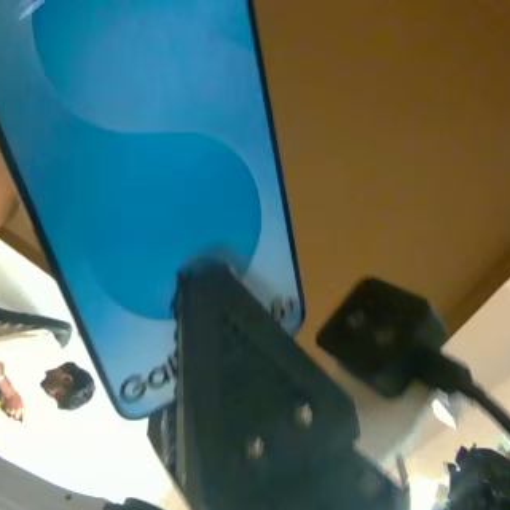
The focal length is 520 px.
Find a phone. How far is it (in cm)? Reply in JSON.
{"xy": [118, 82], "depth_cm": 13.7}
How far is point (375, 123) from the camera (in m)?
0.848
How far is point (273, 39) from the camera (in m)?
0.819
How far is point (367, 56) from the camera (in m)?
0.815
